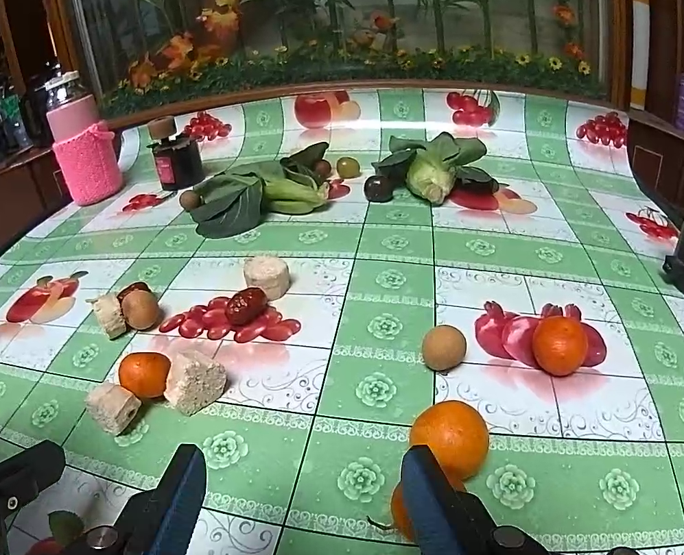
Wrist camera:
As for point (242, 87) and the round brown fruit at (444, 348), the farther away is point (242, 87).
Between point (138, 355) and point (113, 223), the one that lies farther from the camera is point (113, 223).
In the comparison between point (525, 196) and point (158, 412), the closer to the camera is point (158, 412).
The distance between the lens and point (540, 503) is 6.0 inches.
